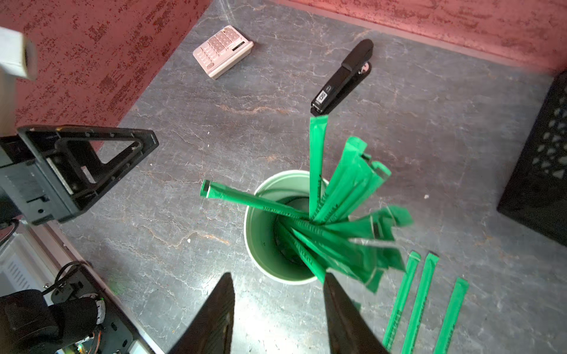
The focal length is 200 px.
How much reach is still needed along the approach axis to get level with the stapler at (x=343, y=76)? 34 centimeters
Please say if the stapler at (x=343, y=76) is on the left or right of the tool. Right
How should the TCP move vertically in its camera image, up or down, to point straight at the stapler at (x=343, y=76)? Up
